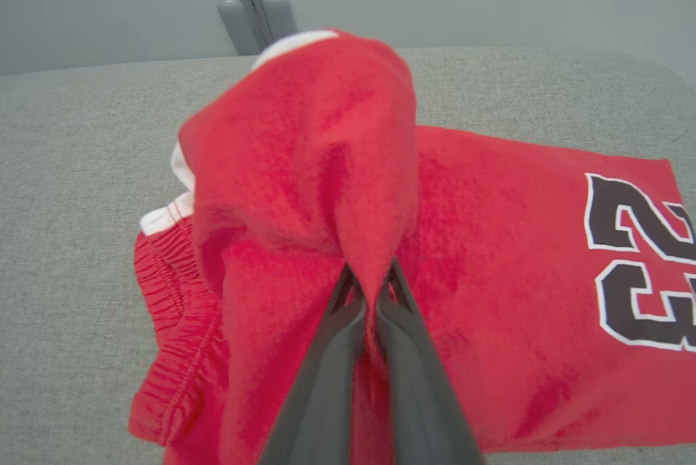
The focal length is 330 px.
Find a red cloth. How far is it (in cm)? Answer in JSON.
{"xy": [498, 292], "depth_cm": 16.6}
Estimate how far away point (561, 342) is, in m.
0.157
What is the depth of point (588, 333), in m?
0.157
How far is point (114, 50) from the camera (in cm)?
53.0
